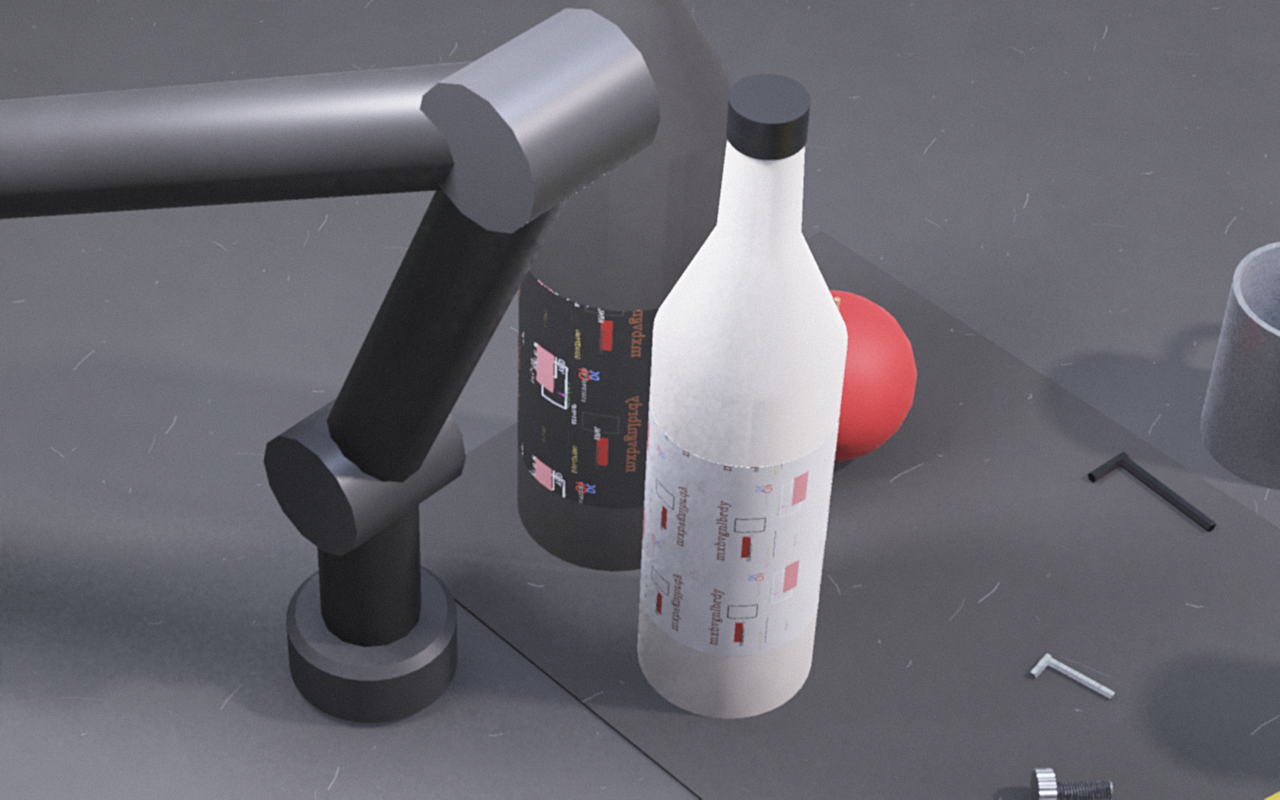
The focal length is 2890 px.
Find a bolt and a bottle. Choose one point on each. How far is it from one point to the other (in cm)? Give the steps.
Bolt: pixel (1066, 790), depth: about 119.2 cm
Bottle: pixel (742, 433), depth: about 111.5 cm
Difference across the image: about 20.2 cm
Depth difference = 119.2 - 111.5 = 7.7 cm
Total distance = sqrt(difference across the image^2 + depth difference^2) = sqrt(20.2^2 + 7.7^2) = 21.6 cm
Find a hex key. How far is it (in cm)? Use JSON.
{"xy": [1070, 674], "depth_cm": 125.1}
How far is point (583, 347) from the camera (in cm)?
120.3
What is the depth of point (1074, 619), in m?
1.279
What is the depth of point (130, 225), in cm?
145.7
